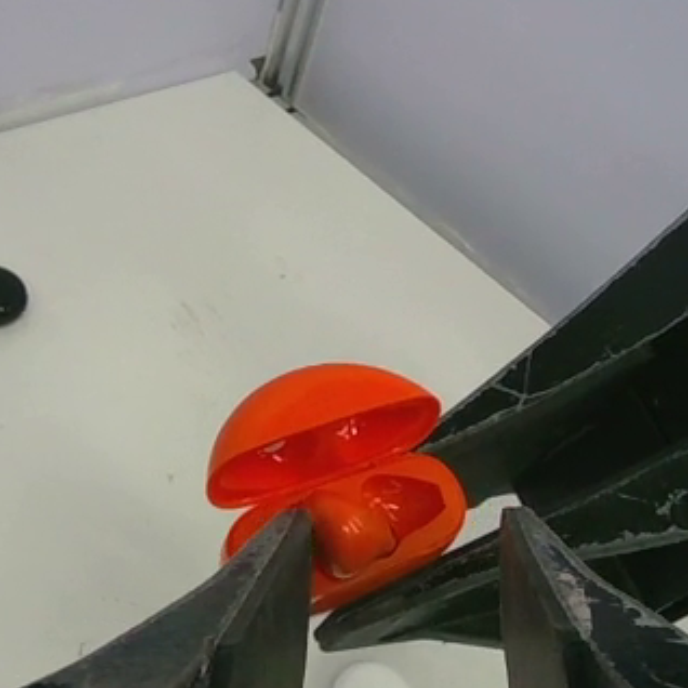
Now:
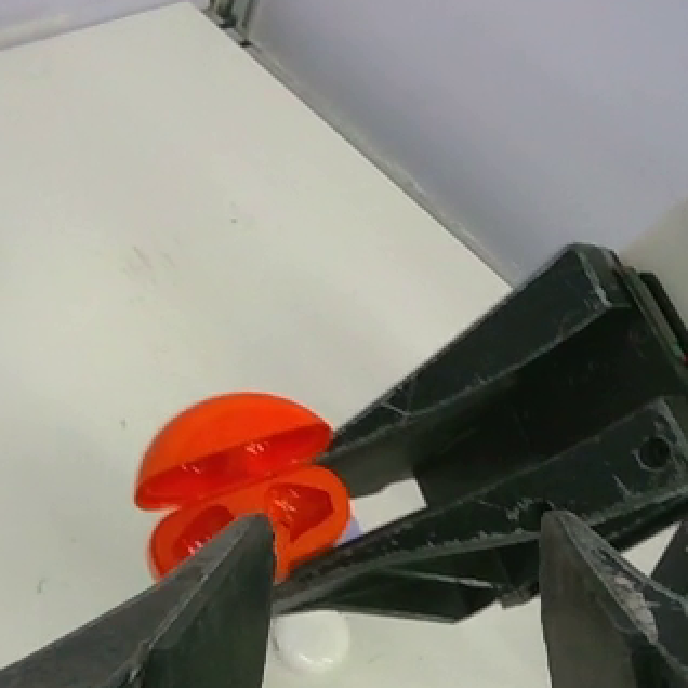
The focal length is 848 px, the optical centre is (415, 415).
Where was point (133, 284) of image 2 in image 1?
[180, 338]
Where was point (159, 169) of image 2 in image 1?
[207, 227]
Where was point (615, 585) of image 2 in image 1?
on the gripper
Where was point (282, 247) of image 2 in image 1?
[332, 301]
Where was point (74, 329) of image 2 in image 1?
[121, 383]
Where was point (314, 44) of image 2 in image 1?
[360, 108]
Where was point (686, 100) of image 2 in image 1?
out of view
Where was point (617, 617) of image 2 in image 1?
on the gripper
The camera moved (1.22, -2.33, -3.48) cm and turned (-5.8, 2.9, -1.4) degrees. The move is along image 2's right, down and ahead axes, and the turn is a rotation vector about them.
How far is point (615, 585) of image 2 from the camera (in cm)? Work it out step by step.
Same point in image 1: it moves with the camera, so can't triangulate
Depth ≈ 10.4 cm
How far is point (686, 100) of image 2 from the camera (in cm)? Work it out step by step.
Same point in image 1: out of view, so can't triangulate
Depth ≈ 70.5 cm
